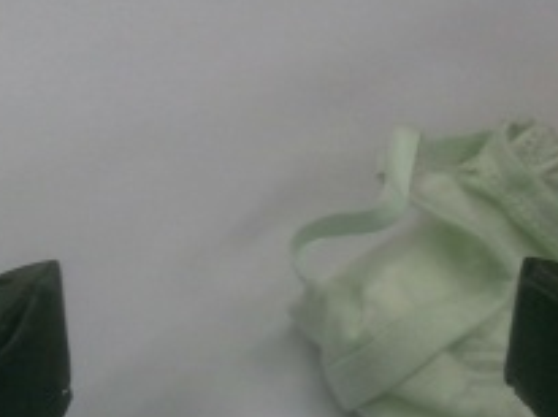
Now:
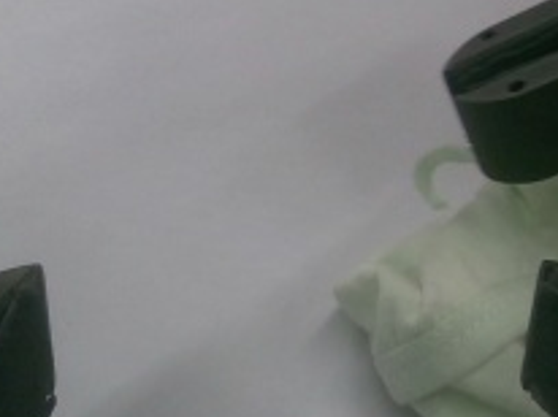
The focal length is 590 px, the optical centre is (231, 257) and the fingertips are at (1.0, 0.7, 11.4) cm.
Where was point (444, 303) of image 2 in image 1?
[381, 319]
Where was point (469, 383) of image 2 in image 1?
[405, 389]
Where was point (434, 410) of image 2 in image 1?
[377, 414]
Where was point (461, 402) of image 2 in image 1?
[399, 406]
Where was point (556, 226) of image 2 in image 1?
[481, 249]
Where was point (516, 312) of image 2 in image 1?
[445, 325]
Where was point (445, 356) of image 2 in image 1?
[383, 365]
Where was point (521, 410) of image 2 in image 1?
[449, 412]
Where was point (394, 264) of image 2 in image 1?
[341, 283]
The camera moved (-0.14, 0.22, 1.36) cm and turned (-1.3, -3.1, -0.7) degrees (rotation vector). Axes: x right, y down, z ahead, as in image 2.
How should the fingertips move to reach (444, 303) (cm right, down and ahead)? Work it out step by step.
Match in image 1: (381, 319)
Lens distortion: small
Corrected for the turn = (381, 319) rotated by (1.3, 3.1, 0.7) degrees = (414, 308)
Shift in x = 414 - 444 = -30 px
Pixels from centre = 414 - 231 = 183 px
Depth = (focal length * move right - pixels from centre * move ahead) / shift = (590 * (-0.14) - 183 * 1.36) / (-30) = (-82.6 - 248.88) / (-30) = -331.48 / (-30) = 11.0 cm
Right of the camera = (x - centre x) * depth / focal length = (444 - 231) * 11.0 / 590 = 4.0 cm
Down from the camera = (y - centre y) * depth / focal length = (303 - 257) * 11.0 / 590 = 0.9 cm
Offset = (right, down, depth) - fingertips = (4.0, 0.9, 11.0) - (1.0, 0.7, 11.4) = (3.0, 0.2, -0.4) cm
Would closing now pinch that exact spot? maybe
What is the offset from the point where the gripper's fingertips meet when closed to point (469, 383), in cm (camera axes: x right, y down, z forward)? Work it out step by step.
Match in image 1: (405, 389)
Lens distortion: small
Corrected for the turn = (405, 389) rotated by (1.3, 3.1, 0.7) degrees = (438, 380)
Shift in x = 438 - 469 = -31 px
Pixels from centre = 438 - 231 = 207 px
Depth = (focal length * move right - pixels from centre * move ahead) / shift = (590 * (-0.14) - 207 * 1.36) / (-31) = (-82.6 - 281.52) / (-31) = -364.12 / (-31) = 11.7 cm
Right of the camera = (x - centre x) * depth / focal length = (469 - 231) * 11.7 / 590 = 4.7 cm
Down from the camera = (y - centre y) * depth / focal length = (383 - 257) * 11.7 / 590 = 2.5 cm
Offset = (right, down, depth) - fingertips = (4.7, 2.5, 11.7) - (1.0, 0.7, 11.4) = (3.7, 1.8, 0.3) cm
Would closing now pinch that exact spot? no
